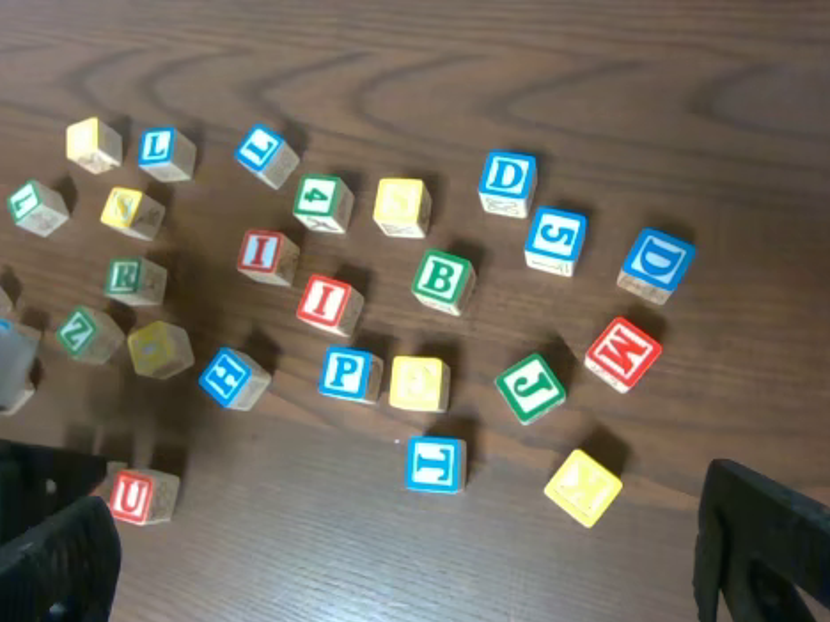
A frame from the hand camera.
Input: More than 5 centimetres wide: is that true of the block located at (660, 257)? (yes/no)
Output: No
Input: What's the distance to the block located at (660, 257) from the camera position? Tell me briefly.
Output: About 32 centimetres from the camera.
